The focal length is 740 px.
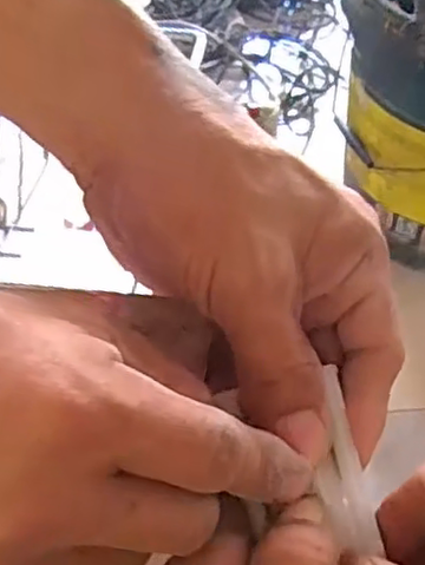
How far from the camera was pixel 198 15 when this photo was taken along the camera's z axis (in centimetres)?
122.9

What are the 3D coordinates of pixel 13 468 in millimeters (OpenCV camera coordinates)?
(-43, 41, 166)

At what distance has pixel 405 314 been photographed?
959 mm

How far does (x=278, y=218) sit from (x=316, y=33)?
1.06m

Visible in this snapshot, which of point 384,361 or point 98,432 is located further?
point 384,361

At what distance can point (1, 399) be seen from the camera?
169 millimetres

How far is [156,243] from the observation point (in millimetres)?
234

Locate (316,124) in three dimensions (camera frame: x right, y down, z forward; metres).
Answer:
(0.153, -0.223, 1.089)

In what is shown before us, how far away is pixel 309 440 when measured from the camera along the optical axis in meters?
0.23

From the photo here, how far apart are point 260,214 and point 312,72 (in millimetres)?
985

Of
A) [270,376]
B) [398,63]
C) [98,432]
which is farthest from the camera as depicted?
[398,63]

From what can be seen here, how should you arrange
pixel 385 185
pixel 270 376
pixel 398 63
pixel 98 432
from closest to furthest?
pixel 98 432, pixel 270 376, pixel 398 63, pixel 385 185

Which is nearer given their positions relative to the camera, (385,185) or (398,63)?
(398,63)

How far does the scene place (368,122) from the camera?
80.6cm

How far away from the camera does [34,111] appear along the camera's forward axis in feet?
0.84

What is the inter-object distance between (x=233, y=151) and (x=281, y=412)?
81mm

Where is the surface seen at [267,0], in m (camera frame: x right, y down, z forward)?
(0.094, -0.442, 1.247)

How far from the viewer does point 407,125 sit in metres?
0.78

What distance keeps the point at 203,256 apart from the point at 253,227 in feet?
0.06

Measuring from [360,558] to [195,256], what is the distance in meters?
0.10

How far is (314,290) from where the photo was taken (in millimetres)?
244

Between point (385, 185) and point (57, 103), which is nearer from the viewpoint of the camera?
point (57, 103)

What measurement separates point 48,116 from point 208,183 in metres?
0.06
